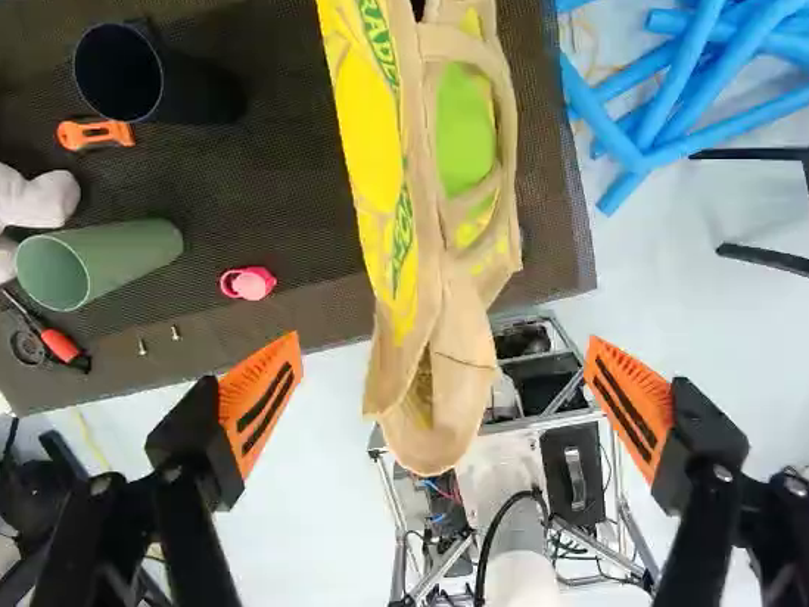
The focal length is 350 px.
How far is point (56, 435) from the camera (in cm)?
139.7
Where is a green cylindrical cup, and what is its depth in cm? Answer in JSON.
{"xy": [128, 261], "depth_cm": 43.4}
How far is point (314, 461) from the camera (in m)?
1.44
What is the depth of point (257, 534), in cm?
155.2
